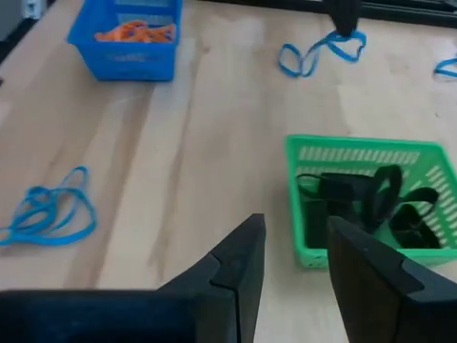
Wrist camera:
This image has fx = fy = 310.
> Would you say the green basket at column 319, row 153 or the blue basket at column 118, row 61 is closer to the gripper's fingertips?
green basket
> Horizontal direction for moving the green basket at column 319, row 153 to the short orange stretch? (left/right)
left
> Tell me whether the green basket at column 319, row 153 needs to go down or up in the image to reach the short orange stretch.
up
